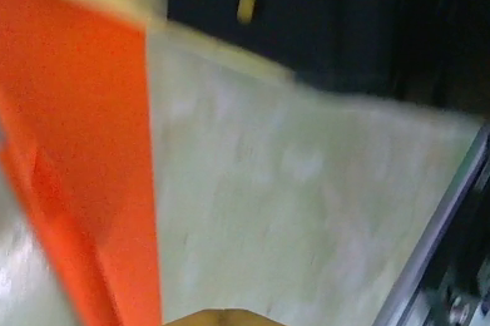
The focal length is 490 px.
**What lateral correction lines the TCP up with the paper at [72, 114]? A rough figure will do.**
0.04 metres left.

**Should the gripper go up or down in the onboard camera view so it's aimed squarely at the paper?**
Up.

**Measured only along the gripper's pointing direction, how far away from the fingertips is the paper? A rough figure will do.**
0.04 metres.

